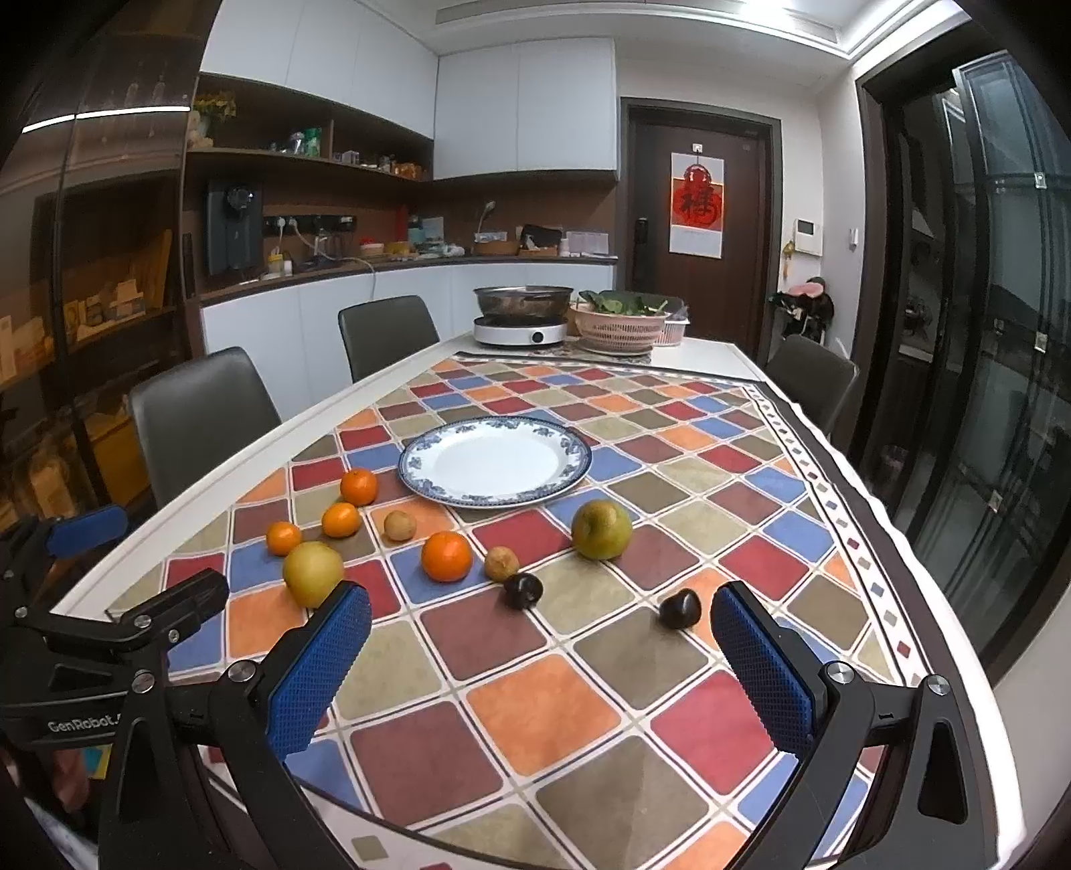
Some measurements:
From the image, the width of the green pear located at [601, 529] is estimated at 1.9 inches.
Seen from the camera, the yellow pear located at [313, 573] lies at a depth of 9.9 inches.
From the empty blue-rimmed white plate located at [429, 466] to the green pear located at [601, 529] it is 9.1 inches.
